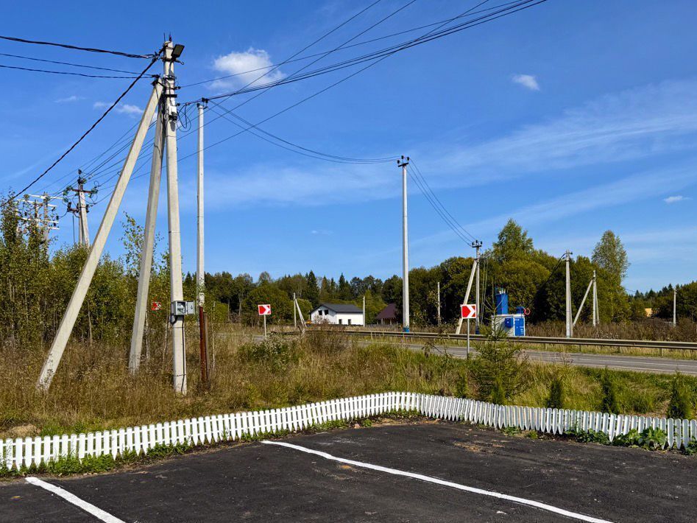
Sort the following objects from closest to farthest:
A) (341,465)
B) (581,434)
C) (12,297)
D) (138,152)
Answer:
(341,465) < (581,434) < (138,152) < (12,297)

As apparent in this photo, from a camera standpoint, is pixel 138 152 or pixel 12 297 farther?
pixel 12 297

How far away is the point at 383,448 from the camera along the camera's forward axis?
424 inches

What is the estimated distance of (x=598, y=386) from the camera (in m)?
16.7

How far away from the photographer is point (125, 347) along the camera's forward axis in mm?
18395

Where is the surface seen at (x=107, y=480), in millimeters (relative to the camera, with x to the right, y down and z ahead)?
(-3478, 3168, 9054)

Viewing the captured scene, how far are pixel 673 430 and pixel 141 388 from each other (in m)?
10.5

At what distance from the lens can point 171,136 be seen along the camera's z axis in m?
14.2

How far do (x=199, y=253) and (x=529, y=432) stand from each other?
16.2 meters

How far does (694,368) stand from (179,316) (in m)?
16.5

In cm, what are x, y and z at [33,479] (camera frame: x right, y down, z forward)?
(-452, 314, 908)

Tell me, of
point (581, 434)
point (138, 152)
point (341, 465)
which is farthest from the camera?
point (138, 152)

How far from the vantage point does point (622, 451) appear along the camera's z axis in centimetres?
1020

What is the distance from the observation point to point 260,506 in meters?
7.44

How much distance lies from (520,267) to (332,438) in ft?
169

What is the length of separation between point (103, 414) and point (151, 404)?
0.93 meters

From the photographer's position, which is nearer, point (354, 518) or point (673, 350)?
point (354, 518)

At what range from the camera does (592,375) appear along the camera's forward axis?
59.6 feet

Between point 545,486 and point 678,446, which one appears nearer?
point 545,486

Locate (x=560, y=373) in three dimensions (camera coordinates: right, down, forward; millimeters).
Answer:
(6288, 3307, 17695)

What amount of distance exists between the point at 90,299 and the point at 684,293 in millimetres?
70504

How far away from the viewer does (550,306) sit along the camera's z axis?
56.1 m

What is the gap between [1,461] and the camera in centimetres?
932
